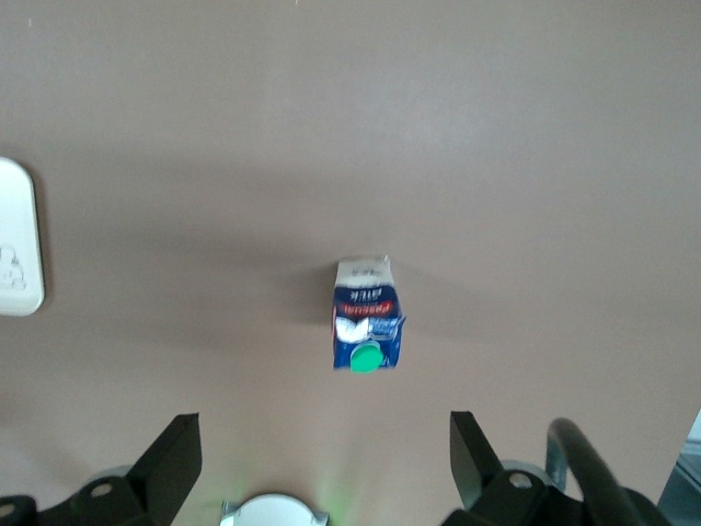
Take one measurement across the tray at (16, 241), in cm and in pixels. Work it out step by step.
True size ≈ 21.6 cm
Edge pixels: (22, 166), (22, 316)
Size in the image = 316 − 166 = 150 px
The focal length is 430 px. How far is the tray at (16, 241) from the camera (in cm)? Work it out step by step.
Distance = focal length × true size / size in the image = 430 × 21.6 / 150 = 61.9 cm
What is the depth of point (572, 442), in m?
0.133
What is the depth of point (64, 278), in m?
0.602
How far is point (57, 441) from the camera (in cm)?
68.3
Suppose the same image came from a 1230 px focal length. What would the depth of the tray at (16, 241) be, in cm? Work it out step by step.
Distance = focal length × true size / size in the image = 1230 × 21.6 / 150 = 177.1 cm
